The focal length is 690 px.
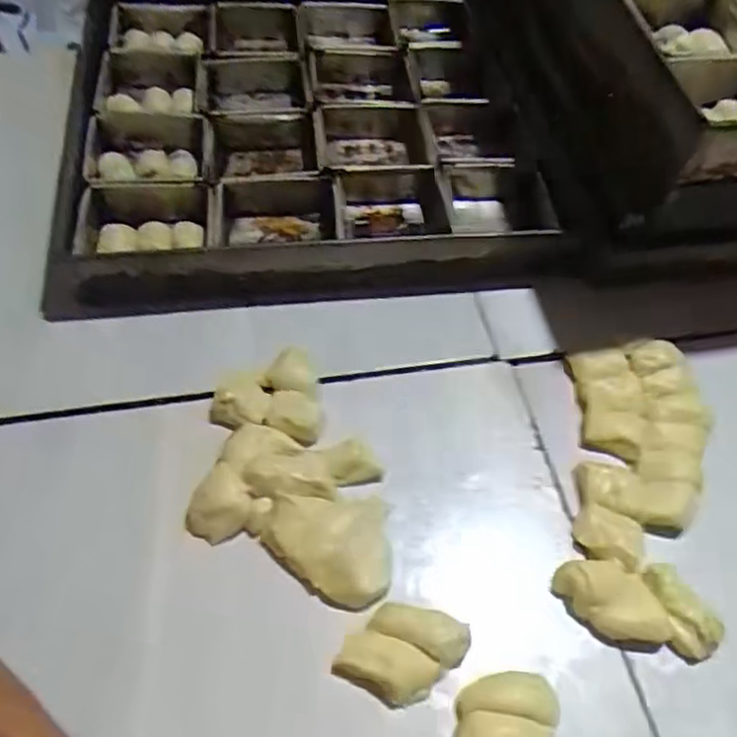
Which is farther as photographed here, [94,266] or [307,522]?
[94,266]

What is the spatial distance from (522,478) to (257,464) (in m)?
0.200

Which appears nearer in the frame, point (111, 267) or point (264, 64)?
point (111, 267)

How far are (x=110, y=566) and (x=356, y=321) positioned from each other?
359 millimetres

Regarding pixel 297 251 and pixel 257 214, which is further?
pixel 257 214

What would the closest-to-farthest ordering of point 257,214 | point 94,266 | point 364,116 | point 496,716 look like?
point 496,716, point 94,266, point 257,214, point 364,116

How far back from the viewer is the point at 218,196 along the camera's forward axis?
2.022 ft

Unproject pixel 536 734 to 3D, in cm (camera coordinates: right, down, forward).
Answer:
(9.9, 21.7, 41.0)

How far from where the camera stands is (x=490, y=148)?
758 millimetres

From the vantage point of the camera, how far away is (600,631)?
461 millimetres

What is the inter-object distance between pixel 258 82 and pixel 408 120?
0.605 feet

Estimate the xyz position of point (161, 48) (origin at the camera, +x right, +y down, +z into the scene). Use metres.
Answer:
(-0.228, -0.352, 0.763)

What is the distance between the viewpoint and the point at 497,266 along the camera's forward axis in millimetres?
616

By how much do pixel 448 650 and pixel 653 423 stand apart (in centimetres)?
24.9

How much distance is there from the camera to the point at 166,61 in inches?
30.06

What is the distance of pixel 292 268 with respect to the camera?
0.591 meters

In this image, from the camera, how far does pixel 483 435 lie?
0.543m

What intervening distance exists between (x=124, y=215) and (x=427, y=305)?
288 mm

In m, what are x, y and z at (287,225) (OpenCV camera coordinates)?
(-0.076, -0.135, 0.653)

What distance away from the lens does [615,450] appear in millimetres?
539

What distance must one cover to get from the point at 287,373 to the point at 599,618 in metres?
0.287

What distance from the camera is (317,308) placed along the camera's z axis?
2.019ft

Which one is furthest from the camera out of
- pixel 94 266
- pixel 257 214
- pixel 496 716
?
pixel 257 214
